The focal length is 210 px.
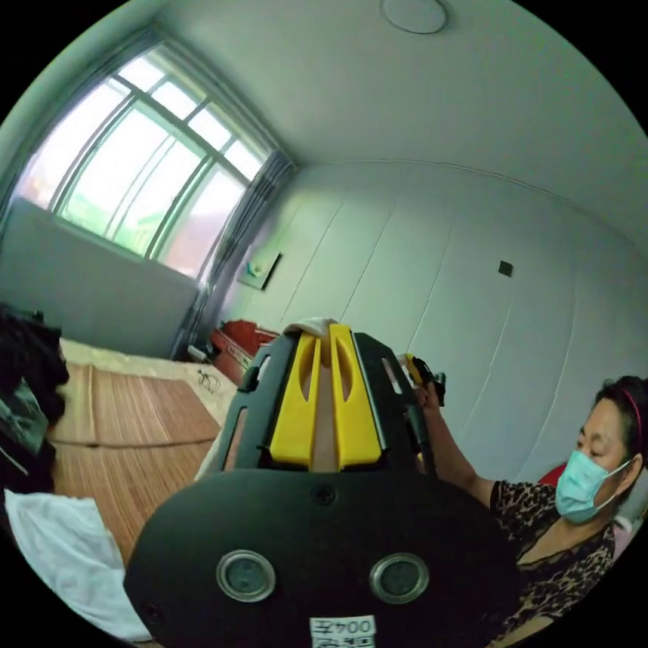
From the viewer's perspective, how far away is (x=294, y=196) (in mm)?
2449

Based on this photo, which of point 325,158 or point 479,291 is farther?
point 325,158

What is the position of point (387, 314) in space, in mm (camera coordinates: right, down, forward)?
(487, -74, 1599)

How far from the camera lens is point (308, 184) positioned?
2.406 meters

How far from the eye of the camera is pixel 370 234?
1836 mm

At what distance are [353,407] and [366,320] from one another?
1621 millimetres

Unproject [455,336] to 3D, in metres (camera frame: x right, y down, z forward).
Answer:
(0.927, 0.084, 1.336)

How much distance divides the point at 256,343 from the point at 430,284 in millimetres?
1633

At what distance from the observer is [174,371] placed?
4.944ft

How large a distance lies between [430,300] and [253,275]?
190.8 centimetres

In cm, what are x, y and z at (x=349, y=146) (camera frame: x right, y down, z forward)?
(29.3, -206.0, 195.1)

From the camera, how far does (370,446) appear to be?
0.062m

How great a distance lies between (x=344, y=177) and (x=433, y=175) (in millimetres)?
1024

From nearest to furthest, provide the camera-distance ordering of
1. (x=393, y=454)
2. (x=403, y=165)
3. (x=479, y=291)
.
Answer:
(x=393, y=454), (x=479, y=291), (x=403, y=165)

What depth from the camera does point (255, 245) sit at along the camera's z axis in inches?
99.10

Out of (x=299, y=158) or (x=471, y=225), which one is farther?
(x=299, y=158)

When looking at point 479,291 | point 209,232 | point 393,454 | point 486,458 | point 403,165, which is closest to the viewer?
point 393,454

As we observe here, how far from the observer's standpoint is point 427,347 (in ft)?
4.615

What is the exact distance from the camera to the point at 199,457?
874 mm

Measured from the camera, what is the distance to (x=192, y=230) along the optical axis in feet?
6.801

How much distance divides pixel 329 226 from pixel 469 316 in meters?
1.559

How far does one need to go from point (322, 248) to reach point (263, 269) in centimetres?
75.8
